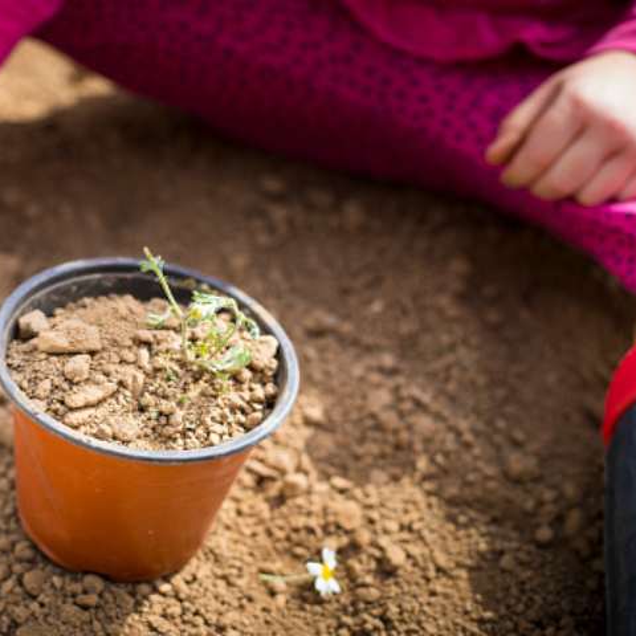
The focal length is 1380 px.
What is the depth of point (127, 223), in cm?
79.2
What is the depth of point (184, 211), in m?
0.797
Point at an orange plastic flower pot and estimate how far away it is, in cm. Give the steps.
Position in the image: (109, 476)
Opposite edges: (111, 259), (127, 579)
Apparent size = √((127 − 111)² + (579 − 259)²) = 320 px
Physical size ≈ 13.2 cm
Depth = focal length × physical size / apparent size = 1380 × 13.2 / 320 = 56.9 cm
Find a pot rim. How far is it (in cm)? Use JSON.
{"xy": [114, 448], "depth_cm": 52.7}
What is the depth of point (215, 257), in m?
0.775
